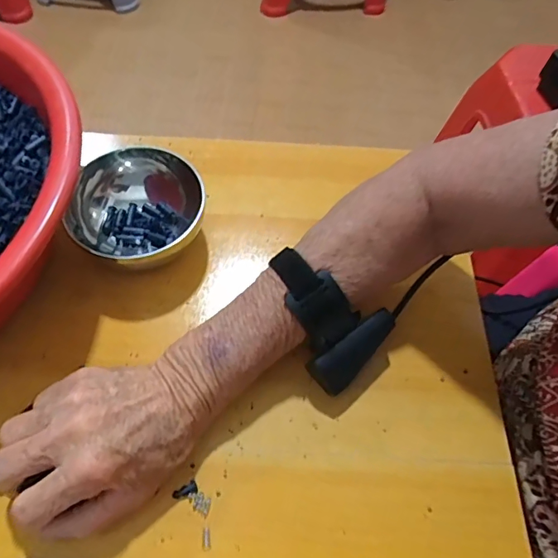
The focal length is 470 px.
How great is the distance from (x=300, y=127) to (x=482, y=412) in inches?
42.34

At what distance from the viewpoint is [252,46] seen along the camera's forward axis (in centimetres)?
130.1

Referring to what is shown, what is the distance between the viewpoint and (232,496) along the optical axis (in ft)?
1.06

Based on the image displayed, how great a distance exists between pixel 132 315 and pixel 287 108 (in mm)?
1061

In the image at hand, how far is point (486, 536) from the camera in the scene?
1.050 feet

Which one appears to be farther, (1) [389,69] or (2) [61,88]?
(1) [389,69]

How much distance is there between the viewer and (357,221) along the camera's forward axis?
0.32m

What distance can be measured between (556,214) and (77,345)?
1.107 ft

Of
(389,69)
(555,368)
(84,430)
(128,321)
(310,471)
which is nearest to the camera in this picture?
(84,430)

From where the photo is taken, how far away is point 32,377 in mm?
349

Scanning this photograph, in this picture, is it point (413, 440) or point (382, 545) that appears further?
point (413, 440)

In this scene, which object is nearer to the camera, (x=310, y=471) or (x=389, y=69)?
(x=310, y=471)

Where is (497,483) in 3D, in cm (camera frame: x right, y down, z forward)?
(15.2, 14.1, 33.6)

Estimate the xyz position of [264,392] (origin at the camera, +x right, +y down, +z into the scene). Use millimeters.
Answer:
(-11, 84, 357)

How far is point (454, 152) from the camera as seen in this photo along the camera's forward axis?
30.0 centimetres

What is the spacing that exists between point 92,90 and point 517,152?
134.1cm

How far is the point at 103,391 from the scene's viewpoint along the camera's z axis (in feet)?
0.96

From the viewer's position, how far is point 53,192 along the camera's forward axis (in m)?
0.32

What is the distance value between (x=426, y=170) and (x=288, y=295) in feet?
0.40

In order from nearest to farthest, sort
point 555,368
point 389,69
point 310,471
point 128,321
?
point 555,368
point 310,471
point 128,321
point 389,69

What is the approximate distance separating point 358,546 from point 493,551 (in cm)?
8.8

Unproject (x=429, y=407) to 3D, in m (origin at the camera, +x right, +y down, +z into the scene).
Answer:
(0.112, 0.096, 0.359)

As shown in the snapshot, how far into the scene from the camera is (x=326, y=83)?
1319 millimetres
